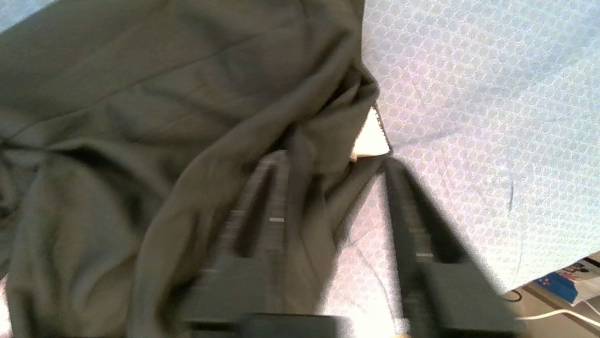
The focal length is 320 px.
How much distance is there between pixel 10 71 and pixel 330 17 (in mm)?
143

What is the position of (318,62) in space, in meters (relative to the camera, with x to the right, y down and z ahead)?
(0.009, -0.052, 0.156)

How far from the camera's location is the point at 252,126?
155 millimetres

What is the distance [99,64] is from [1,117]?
4.9 cm

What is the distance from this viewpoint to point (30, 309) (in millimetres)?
166

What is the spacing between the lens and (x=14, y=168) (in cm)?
15.4

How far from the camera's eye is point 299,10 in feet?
0.494

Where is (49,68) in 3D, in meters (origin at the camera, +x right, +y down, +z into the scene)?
(-0.111, -0.044, 0.143)

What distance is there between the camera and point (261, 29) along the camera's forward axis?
14.9 centimetres

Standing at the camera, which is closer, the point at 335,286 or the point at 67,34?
the point at 67,34

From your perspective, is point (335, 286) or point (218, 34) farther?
point (335, 286)

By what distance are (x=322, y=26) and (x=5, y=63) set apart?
140mm

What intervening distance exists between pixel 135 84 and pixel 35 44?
41mm

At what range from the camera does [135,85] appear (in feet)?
0.498

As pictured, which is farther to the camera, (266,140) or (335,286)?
(335,286)

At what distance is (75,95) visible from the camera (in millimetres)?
149

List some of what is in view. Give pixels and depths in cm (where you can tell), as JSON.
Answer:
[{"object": "small white label", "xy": [371, 139], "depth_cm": 18.6}, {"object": "sheet", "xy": [485, 91]}, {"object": "garment", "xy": [137, 116], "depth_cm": 15.4}]

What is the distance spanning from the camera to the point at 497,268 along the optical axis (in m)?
0.244
